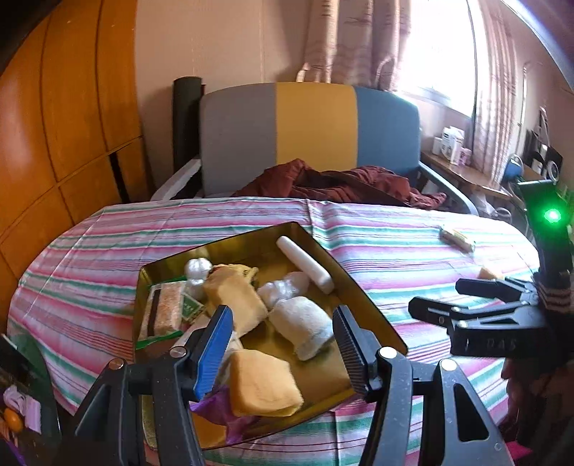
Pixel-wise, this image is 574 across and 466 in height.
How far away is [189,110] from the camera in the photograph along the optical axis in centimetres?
92.0

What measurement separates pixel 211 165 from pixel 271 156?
0.981ft

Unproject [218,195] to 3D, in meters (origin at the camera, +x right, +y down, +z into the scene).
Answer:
(-0.318, -0.277, 1.047)

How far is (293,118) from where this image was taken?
2.891ft

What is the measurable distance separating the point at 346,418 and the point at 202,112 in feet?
3.950

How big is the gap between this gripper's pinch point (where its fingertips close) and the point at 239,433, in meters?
0.136

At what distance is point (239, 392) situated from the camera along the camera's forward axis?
15.4 centimetres

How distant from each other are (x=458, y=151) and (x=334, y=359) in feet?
4.807

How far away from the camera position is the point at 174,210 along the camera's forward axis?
542mm

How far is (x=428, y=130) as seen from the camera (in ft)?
3.588

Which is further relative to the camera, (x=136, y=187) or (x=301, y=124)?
(x=136, y=187)

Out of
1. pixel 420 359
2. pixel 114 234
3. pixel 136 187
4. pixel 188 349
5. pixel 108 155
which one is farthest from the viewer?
pixel 136 187

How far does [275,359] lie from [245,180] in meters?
0.949

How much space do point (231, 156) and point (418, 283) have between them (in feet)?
3.113

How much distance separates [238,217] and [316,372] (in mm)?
370

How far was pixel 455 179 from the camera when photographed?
0.856m

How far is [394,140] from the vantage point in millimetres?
899

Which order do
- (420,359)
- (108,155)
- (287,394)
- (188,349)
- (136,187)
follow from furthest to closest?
1. (136,187)
2. (108,155)
3. (420,359)
4. (287,394)
5. (188,349)

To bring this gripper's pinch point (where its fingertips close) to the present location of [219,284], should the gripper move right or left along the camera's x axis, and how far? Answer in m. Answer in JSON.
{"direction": "left", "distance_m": 0.066}

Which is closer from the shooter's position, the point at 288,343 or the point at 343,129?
the point at 288,343

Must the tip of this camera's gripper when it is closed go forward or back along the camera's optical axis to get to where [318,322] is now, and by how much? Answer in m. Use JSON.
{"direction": "forward", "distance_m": 0.100}

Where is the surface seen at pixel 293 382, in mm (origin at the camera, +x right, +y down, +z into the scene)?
(11, 124, 182)

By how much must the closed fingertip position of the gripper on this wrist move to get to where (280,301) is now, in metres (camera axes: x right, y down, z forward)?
(-0.002, 0.027, 0.134)

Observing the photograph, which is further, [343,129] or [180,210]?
[343,129]

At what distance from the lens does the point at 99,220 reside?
1.764ft

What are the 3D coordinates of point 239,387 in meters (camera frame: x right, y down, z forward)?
(-0.036, 0.116, 0.159)

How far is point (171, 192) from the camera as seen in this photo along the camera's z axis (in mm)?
722
